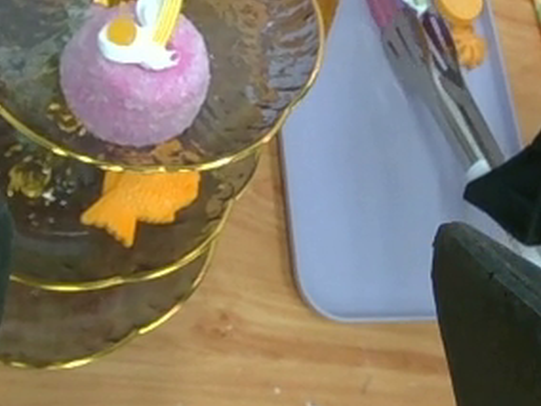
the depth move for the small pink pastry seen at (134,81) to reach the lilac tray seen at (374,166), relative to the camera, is farther
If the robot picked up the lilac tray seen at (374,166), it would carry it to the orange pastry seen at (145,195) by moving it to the left in the frame.
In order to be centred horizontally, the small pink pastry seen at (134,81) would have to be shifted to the right.
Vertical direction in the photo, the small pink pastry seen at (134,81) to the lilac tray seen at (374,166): down.
